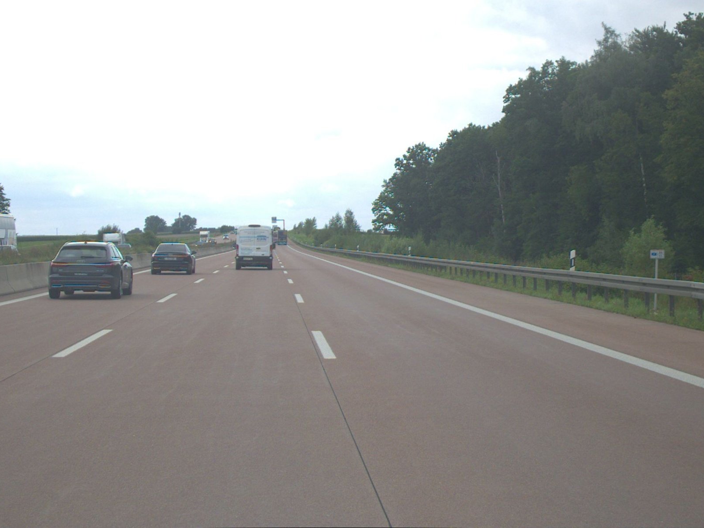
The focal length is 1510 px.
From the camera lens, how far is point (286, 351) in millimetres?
20702

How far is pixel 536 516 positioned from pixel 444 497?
74 centimetres

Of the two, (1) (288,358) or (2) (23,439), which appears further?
(1) (288,358)

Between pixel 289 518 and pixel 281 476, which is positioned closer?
pixel 289 518

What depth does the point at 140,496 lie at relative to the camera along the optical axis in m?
9.05

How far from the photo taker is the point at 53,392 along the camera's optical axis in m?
15.1

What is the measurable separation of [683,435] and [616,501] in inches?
130

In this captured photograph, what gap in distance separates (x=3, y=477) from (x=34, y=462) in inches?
23.3

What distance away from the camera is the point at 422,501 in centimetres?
892

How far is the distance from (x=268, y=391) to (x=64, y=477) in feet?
18.8

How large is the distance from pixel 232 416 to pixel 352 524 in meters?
4.98

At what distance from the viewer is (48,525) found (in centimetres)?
812

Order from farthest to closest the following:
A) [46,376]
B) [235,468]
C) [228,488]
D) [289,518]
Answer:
[46,376], [235,468], [228,488], [289,518]

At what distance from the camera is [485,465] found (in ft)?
34.0

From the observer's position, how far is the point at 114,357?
1924 centimetres

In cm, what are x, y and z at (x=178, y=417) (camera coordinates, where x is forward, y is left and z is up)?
(1300, 150, -132)

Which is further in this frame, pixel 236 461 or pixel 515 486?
pixel 236 461

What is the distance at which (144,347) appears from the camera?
2126 centimetres

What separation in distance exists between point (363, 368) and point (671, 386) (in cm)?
385

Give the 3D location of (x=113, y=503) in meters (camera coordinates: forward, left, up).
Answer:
(8.76, 1.39, -1.39)

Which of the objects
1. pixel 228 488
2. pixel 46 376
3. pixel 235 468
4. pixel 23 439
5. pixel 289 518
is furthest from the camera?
pixel 46 376

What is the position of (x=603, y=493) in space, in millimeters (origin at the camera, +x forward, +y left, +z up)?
(9365, -1556, -1410)

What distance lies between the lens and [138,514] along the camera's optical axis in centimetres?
846
